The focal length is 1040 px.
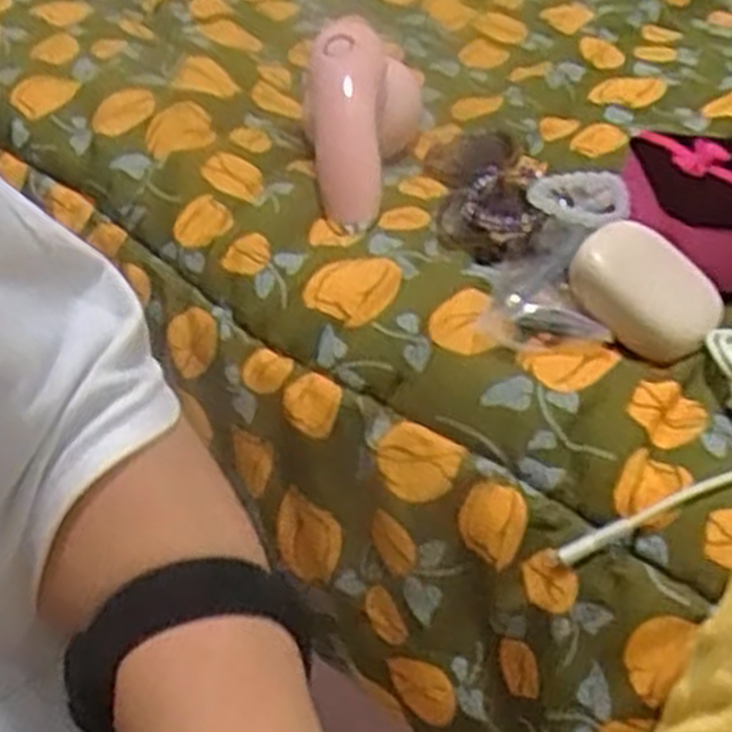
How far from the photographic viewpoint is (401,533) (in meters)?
0.499

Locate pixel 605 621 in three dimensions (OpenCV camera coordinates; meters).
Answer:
(0.103, 0.110, 0.443)

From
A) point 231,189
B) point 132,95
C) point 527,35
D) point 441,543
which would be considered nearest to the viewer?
point 441,543

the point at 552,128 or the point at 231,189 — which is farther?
the point at 552,128

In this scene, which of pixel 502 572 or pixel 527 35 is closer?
pixel 502 572

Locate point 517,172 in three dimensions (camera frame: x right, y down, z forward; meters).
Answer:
(0.091, -0.116, 0.635)

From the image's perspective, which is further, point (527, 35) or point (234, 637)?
point (527, 35)

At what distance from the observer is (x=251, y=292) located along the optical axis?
572mm

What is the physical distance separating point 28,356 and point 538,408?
258 millimetres

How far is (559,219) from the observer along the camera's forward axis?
0.577 m

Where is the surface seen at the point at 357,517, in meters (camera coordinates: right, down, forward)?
(-0.004, 0.075, 0.514)

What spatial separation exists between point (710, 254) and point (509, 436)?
0.542ft

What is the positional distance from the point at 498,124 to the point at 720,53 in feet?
0.667

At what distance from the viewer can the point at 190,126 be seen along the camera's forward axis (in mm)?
667

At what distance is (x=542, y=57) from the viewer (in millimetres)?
771

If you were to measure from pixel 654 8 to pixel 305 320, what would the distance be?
462mm

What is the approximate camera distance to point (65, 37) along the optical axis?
77.3 cm

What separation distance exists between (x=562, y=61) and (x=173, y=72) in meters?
0.276

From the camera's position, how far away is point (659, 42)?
0.795 meters

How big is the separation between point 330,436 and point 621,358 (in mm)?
148

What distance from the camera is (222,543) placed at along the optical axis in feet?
1.000

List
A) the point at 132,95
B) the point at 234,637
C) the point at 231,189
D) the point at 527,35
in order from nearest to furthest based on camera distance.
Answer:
1. the point at 234,637
2. the point at 231,189
3. the point at 132,95
4. the point at 527,35

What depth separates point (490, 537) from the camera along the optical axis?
476mm
